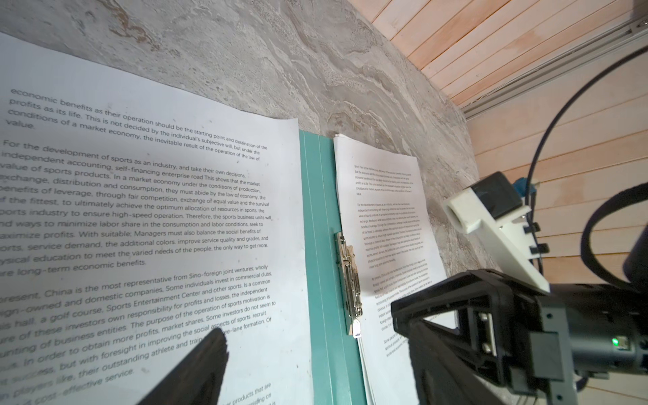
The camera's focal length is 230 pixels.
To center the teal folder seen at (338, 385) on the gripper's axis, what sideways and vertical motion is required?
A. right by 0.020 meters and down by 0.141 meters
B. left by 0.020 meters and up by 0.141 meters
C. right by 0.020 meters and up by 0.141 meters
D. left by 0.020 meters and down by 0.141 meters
A
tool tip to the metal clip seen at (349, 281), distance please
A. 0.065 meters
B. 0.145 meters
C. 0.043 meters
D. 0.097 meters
B
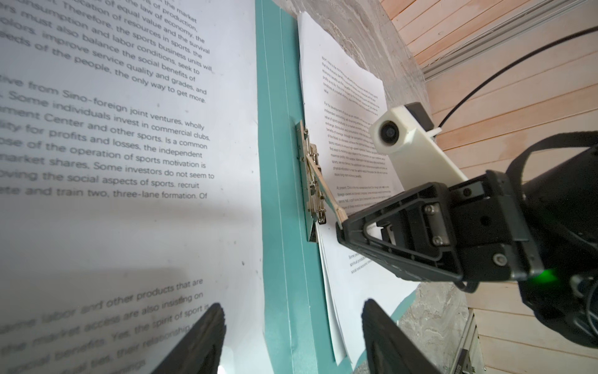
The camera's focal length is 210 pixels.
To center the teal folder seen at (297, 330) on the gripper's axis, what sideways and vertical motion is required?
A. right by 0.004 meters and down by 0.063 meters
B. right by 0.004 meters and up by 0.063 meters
A
